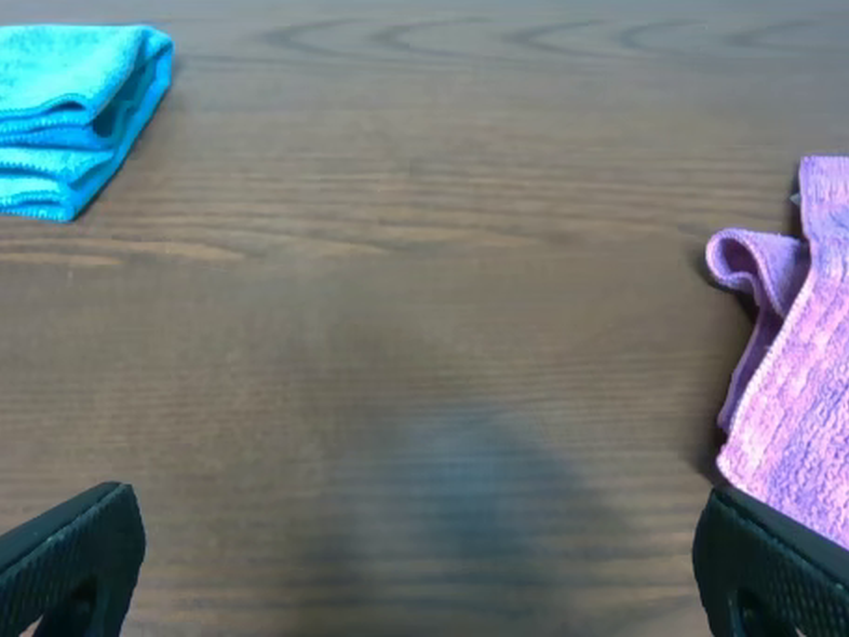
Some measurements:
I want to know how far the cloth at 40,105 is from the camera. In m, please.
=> 0.307m
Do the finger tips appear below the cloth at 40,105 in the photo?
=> yes
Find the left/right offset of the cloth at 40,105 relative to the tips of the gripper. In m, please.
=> 0.193m left
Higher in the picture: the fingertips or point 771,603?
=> the fingertips
